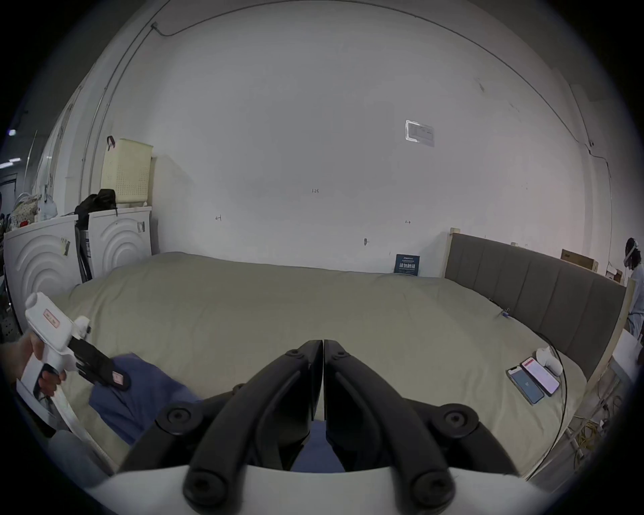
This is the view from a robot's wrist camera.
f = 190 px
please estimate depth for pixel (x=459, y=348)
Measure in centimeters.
40.7 cm

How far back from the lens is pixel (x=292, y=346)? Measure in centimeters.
42.6 cm

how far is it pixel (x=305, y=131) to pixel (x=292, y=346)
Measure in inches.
45.3 in

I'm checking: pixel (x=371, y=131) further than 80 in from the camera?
no

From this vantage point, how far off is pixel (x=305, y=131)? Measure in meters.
1.008 m

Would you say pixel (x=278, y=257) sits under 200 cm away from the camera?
yes

